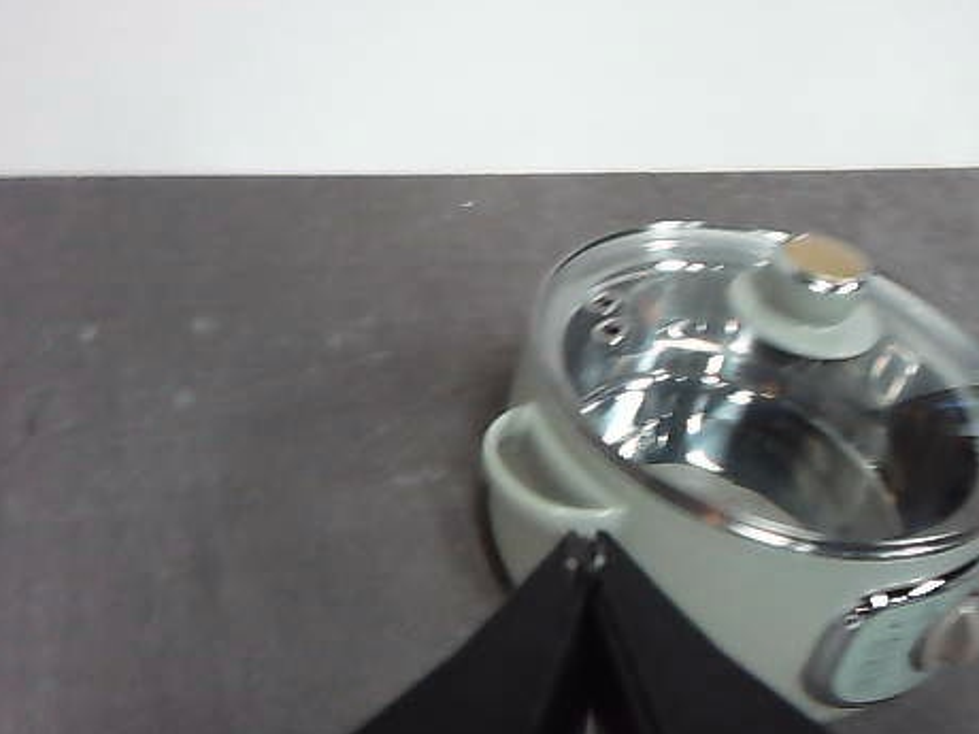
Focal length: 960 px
approach-axis distance from the fingertips to the lid	0.38 m.
fingertip-to-lid lateral offset	0.11 m right.
